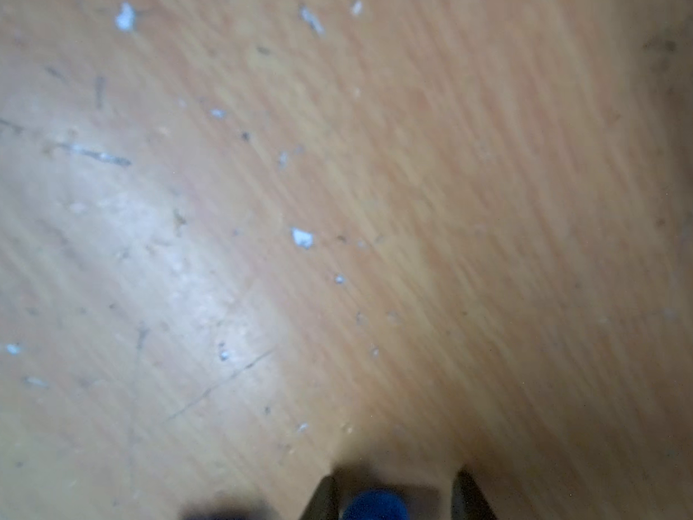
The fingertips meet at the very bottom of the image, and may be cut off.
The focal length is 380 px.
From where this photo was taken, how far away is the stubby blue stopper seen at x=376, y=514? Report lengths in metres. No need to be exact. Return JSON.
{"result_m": 0.09}

